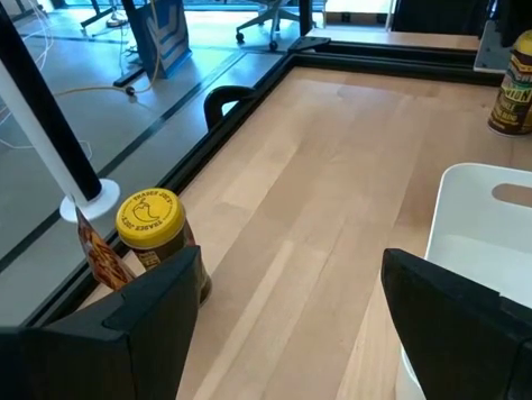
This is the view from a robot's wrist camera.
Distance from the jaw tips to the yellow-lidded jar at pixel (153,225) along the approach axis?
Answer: 13.5 cm.
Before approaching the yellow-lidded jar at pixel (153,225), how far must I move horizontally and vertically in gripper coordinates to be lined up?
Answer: Left: 7.8 cm / down: 4.7 cm.
